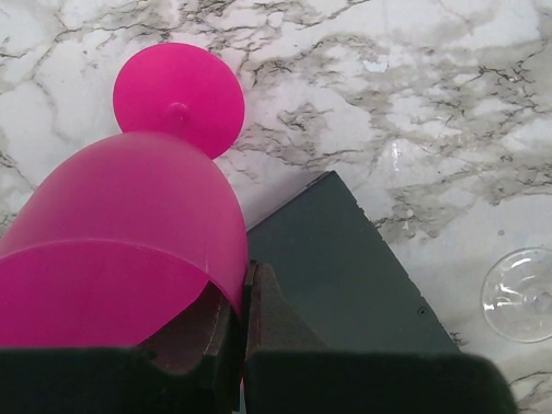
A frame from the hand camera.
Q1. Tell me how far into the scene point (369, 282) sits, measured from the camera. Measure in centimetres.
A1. 25.3 cm

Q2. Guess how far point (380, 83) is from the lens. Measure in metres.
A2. 0.284 m

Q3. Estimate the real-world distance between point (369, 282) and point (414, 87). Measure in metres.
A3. 0.131 m

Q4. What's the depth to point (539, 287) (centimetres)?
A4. 30.0 cm

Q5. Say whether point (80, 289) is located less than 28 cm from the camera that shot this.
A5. yes

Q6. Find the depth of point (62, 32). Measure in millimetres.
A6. 278 mm

